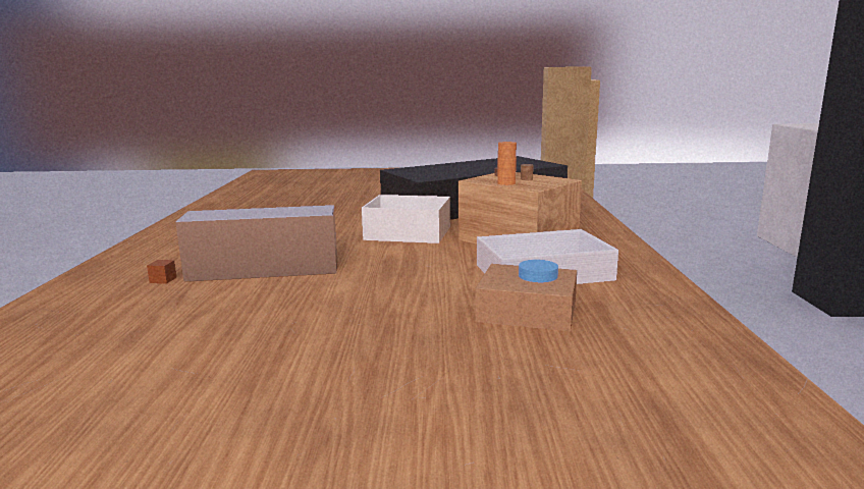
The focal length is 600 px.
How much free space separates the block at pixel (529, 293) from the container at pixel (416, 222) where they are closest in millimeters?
Approx. 173 mm
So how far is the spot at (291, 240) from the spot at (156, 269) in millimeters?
Approx. 132 mm
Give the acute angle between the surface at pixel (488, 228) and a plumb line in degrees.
Approx. 0 degrees
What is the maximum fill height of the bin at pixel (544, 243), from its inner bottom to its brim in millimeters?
Approx. 28 mm
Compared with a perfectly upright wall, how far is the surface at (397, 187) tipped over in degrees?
Approx. 0 degrees
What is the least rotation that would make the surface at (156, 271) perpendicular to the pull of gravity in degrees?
Approx. 88 degrees
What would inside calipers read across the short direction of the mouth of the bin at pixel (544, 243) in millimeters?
Approx. 73 mm
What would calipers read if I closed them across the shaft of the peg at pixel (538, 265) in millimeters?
Approx. 33 mm
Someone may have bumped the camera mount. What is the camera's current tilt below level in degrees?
Approx. 16 degrees
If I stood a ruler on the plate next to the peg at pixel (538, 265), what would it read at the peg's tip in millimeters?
Approx. 9 mm
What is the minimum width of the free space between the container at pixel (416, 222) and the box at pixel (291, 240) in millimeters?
Approx. 83 mm
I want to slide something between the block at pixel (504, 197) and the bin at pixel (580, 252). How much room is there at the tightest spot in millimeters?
Approx. 7 mm
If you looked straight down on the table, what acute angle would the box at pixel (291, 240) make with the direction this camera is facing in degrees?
Approx. 83 degrees
